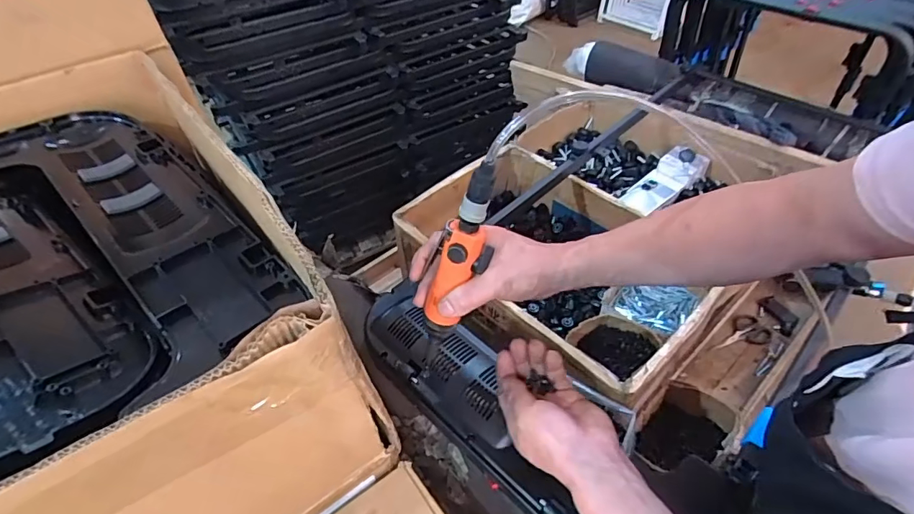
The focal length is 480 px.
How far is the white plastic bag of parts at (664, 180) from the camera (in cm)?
109.3
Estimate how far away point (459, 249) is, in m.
0.459
